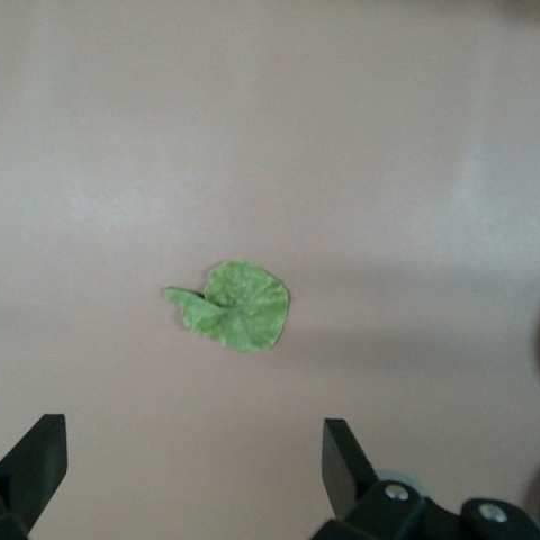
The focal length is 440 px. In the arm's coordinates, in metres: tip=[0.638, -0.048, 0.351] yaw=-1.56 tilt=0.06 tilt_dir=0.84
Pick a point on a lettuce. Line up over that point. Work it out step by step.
Lettuce: at (237, 304)
Going straight down, the gripper lands at: (227, 312)
Error right in the image: about 0.013 m
Error up in the image: about 0.009 m
Image right, in the arm's axes = (cos(yaw), sin(yaw)) = (cos(-1.56), sin(-1.56)) = (0.011, -1.000)
Image up, in the arm's axes = (-sin(yaw), cos(yaw)) = (1.000, 0.011)
Move = error right * image right + error up * image up = 0.013 * (0.011, -1.000) + 0.009 * (1.000, 0.011) = (0.009, -0.013) m
New position = tip + move = (0.638, -0.048) + (0.009, -0.013) = (0.647, -0.061) m
Distance to move = sqrt(0.009^2 + (-0.013)^2) = 0.016 m
Lined up to begin with (within 0.02 m)? 0.016 < 0.02, so yes
